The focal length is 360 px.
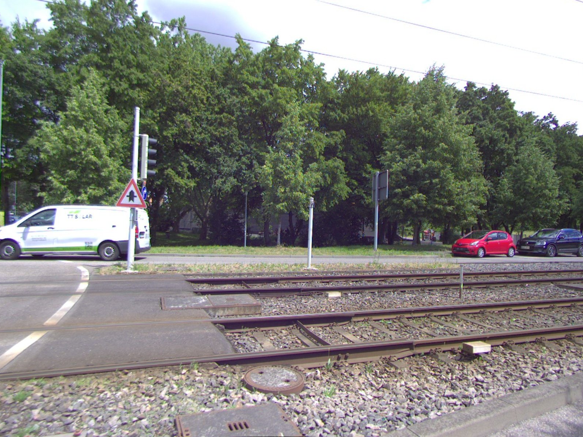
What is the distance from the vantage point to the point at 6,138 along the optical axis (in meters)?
20.3

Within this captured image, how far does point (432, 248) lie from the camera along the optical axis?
21.1m

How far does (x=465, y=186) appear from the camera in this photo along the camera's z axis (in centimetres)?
2293

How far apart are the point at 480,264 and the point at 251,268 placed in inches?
343

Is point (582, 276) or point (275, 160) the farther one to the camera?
point (275, 160)

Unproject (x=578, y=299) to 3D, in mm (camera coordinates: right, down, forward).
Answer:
(6377, 1733, 8250)

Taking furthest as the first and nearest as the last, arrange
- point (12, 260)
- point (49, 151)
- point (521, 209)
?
point (521, 209), point (49, 151), point (12, 260)

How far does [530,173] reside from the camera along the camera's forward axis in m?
25.5

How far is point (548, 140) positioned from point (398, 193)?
2377cm

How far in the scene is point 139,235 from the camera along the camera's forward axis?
12180 mm

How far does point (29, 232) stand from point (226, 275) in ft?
25.3

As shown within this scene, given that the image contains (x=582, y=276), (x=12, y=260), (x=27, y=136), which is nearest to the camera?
(x=12, y=260)

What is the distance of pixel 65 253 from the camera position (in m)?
13.0

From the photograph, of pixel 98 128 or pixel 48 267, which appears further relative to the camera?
pixel 98 128

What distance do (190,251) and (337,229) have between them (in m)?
18.0

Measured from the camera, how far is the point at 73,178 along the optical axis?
16606 millimetres

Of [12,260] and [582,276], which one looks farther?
[582,276]

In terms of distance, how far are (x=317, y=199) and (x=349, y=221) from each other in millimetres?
6492

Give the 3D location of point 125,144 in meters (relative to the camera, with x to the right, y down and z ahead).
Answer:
(-9.38, -4.06, 19.97)

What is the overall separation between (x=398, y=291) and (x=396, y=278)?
6.07ft

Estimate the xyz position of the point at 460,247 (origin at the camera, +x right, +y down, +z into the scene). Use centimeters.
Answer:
(929, 153, 2015)

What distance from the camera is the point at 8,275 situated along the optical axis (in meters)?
7.36

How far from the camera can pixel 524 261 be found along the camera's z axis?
583 inches
